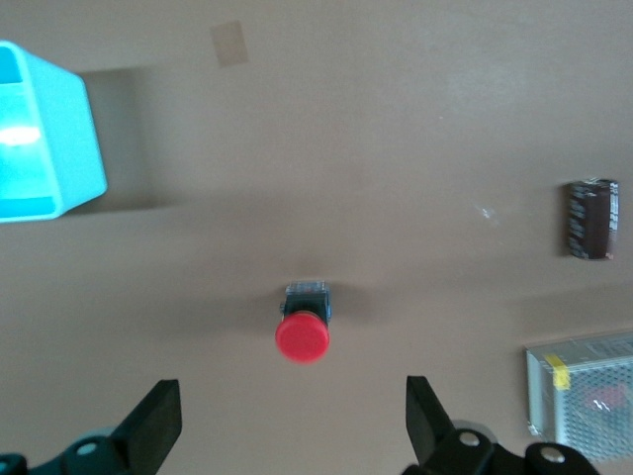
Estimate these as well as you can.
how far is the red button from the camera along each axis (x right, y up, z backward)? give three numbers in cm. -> (-1.2, -6.7, -27.0)
